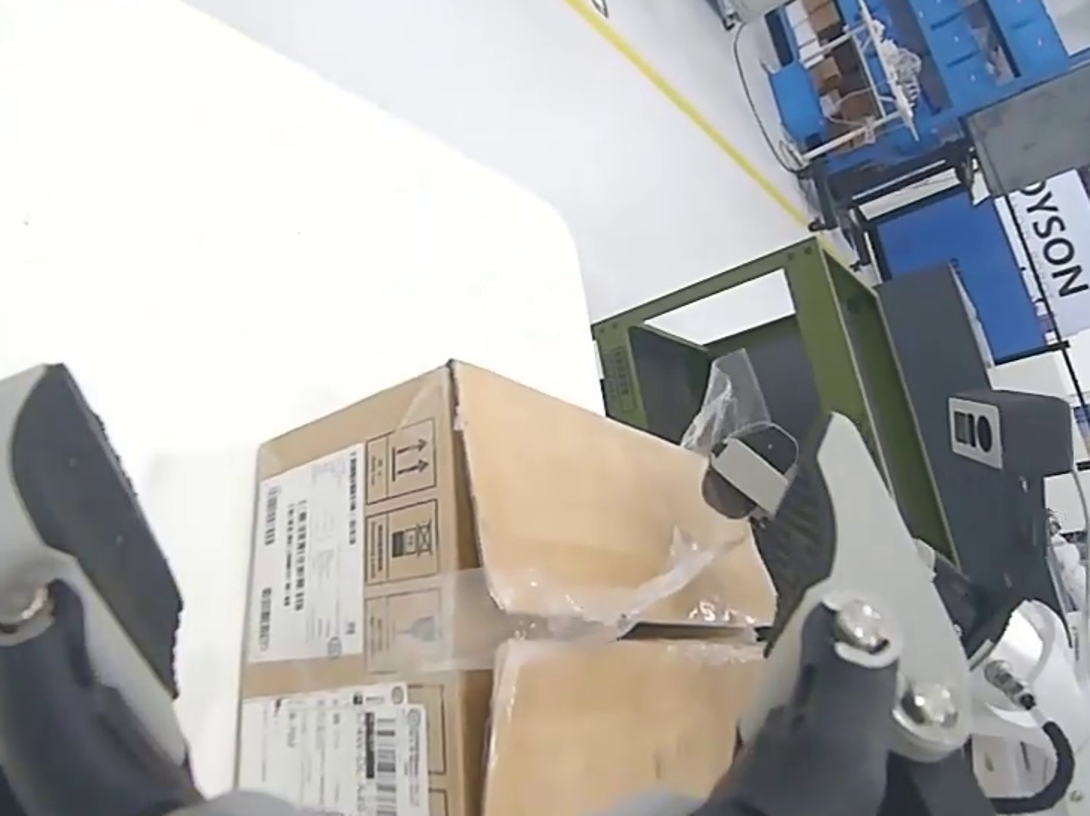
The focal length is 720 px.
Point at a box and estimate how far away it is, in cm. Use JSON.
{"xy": [458, 513], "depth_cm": 30.3}
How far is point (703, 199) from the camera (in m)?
3.264
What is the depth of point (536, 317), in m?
0.705
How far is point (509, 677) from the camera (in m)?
0.278
